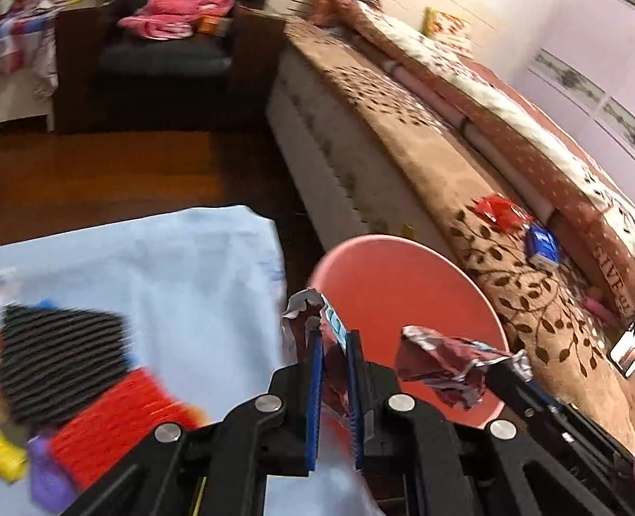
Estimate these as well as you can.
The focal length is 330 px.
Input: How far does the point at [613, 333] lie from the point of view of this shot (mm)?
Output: Its depth is about 409 millimeters.
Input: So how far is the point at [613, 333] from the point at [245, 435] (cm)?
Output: Somewhere around 66.8 centimeters.
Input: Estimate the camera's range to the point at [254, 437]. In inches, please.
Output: 2.6 inches or so.
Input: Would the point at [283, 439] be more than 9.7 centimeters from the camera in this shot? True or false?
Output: false
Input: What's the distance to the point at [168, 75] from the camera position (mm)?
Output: 991 millimeters.
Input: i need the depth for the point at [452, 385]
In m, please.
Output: 0.170 meters.
